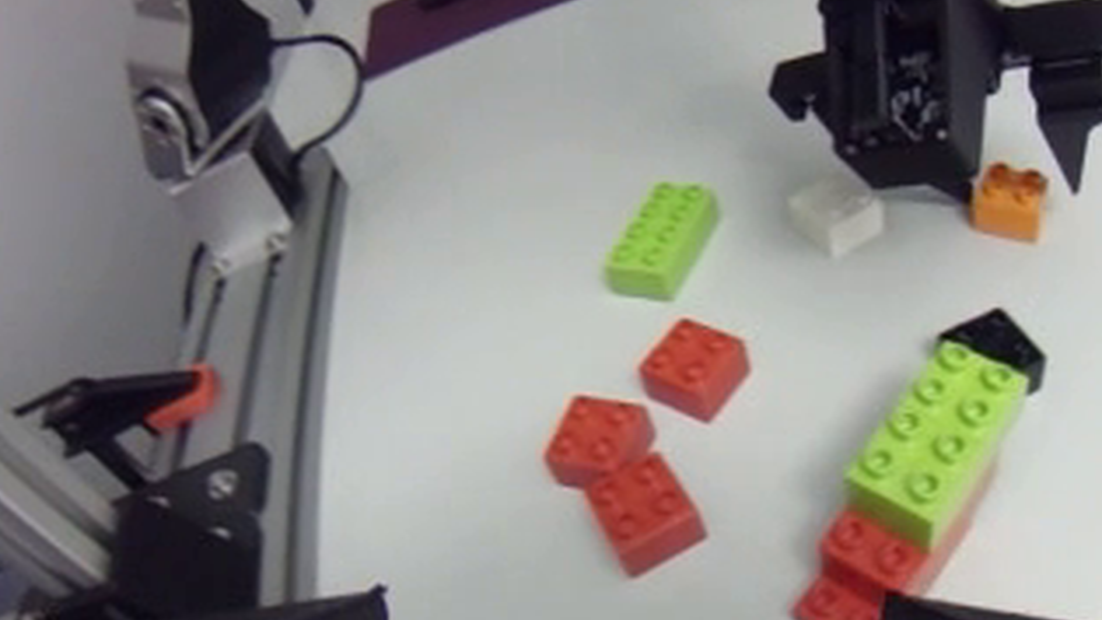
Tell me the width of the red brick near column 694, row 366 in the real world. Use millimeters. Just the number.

33

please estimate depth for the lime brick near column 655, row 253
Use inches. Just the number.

14.0

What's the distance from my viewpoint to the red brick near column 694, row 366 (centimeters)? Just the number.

30.6

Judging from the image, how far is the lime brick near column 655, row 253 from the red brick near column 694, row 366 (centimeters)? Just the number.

7.4

